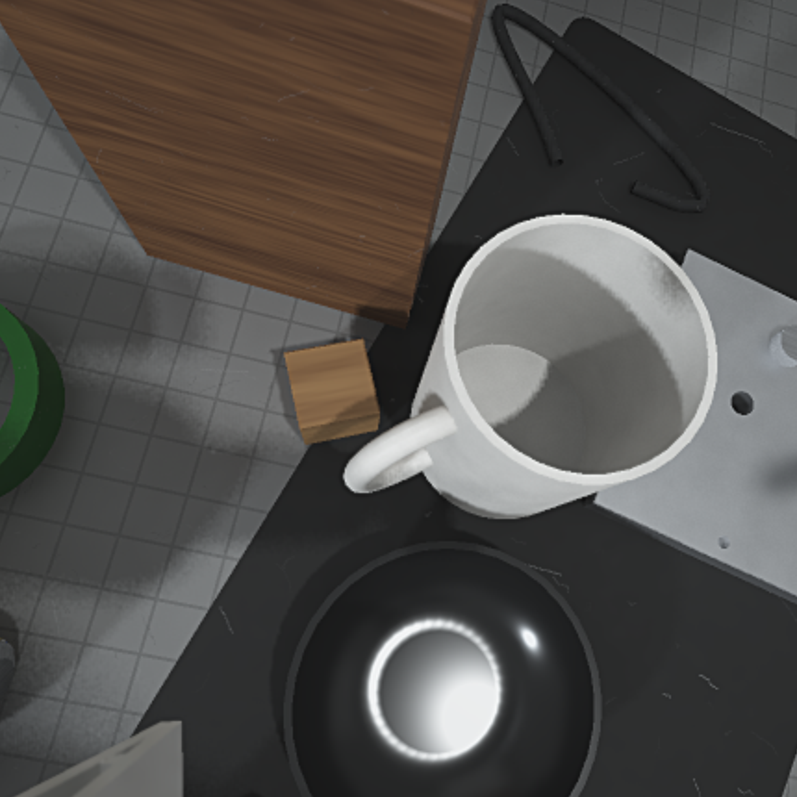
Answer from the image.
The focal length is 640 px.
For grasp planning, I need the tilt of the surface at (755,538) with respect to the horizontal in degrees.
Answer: around 0°
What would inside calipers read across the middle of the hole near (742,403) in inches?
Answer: around 0.5 in
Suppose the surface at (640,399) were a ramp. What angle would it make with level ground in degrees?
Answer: around 90°
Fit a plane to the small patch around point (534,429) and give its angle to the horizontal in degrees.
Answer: around 0°
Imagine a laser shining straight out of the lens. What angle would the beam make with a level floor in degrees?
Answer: around 74°
